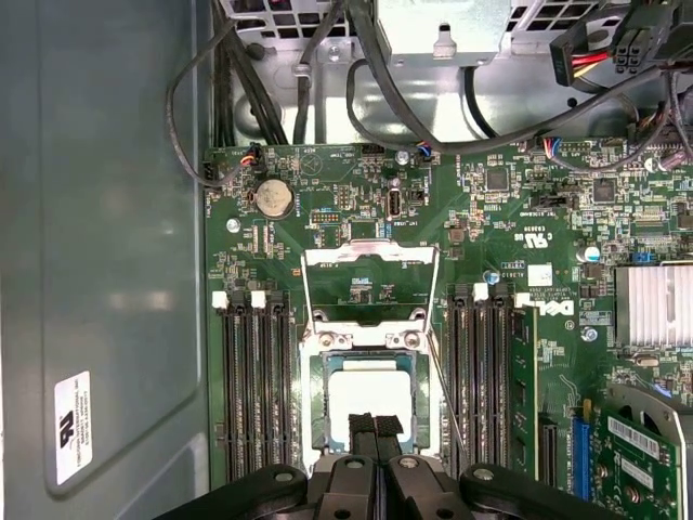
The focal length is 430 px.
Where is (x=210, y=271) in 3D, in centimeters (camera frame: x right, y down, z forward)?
(-7.6, 0.3, 24.0)

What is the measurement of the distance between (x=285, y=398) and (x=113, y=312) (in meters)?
0.112

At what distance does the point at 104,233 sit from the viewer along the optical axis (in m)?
0.150

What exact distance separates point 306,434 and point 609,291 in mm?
184

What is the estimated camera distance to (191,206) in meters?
0.228

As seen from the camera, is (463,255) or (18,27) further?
(463,255)

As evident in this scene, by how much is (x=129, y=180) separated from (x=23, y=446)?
0.098m

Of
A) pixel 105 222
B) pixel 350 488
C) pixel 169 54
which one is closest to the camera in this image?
pixel 350 488

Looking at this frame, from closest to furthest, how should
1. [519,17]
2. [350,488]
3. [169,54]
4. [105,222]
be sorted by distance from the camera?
1. [350,488]
2. [105,222]
3. [169,54]
4. [519,17]

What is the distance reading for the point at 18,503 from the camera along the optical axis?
4.38 inches

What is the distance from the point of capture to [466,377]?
9.18 inches

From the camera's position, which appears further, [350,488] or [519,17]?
[519,17]

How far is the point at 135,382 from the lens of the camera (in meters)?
0.168

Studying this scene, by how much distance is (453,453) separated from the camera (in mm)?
234

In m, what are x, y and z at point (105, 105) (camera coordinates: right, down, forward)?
(-0.086, -0.057, 0.151)

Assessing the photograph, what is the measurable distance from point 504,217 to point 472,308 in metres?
0.053

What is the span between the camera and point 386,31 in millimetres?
155

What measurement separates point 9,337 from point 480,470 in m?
0.123

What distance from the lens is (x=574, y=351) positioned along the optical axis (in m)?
0.233

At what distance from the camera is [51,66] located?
0.123 metres

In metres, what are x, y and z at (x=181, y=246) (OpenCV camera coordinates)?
(-0.083, -0.010, 0.215)

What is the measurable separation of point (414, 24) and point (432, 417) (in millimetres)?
191
